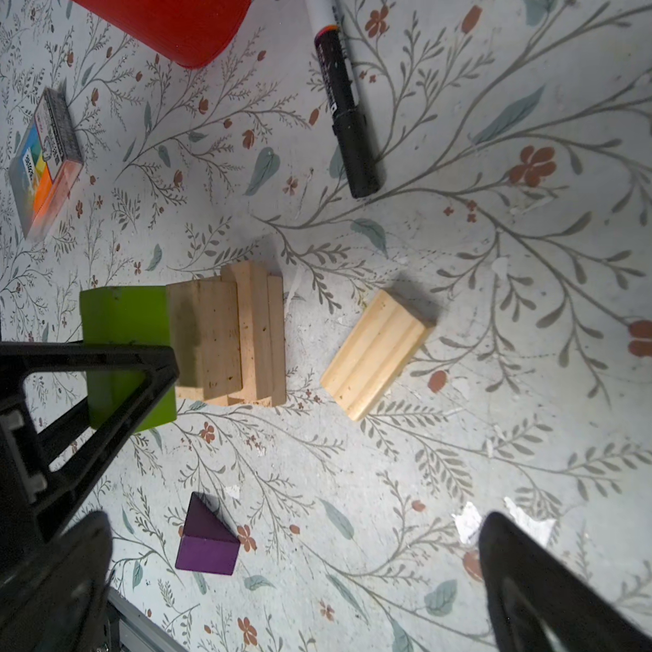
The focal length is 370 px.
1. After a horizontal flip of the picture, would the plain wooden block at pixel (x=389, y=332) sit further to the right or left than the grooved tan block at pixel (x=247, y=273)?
left
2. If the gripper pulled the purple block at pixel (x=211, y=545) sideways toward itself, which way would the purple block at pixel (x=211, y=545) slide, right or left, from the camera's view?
right
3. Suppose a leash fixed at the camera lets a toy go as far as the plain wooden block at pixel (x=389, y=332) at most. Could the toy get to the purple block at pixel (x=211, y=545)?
no
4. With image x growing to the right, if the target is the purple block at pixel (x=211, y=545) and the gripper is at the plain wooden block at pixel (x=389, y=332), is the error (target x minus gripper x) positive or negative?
negative
